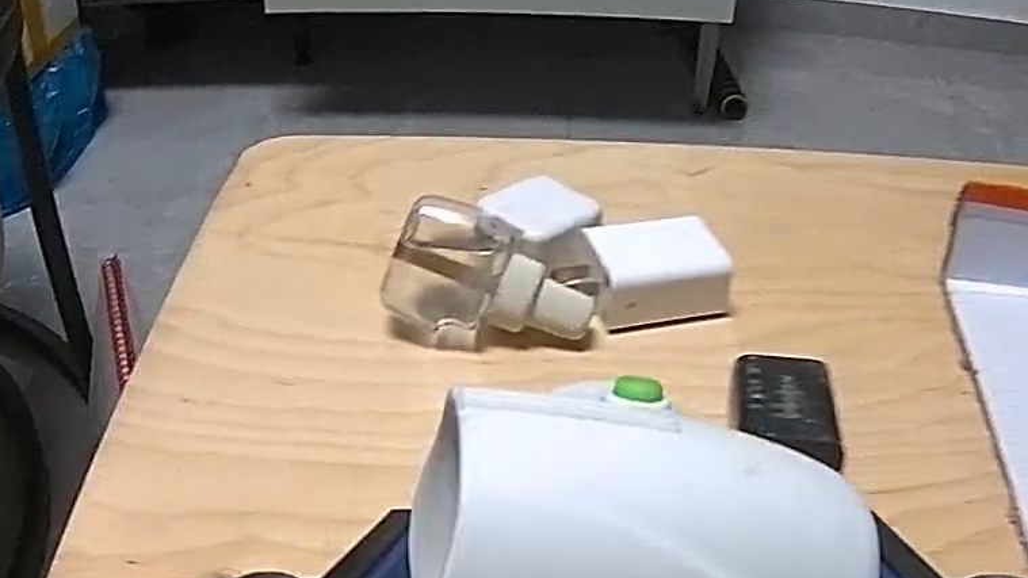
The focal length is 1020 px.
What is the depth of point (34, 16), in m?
1.093
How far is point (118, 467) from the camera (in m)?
0.304
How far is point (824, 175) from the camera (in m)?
0.512
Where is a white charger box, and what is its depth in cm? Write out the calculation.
Position in the image: (665, 267)
Edges: (598, 279), (730, 260)
Span in pixels = √((730 − 598)² + (279 − 260)²) = 133 px
Real span ≈ 5.2 cm
Distance from the camera = focal length × real span / span in pixels = 1020 × 5.2 / 133 = 39.9 cm
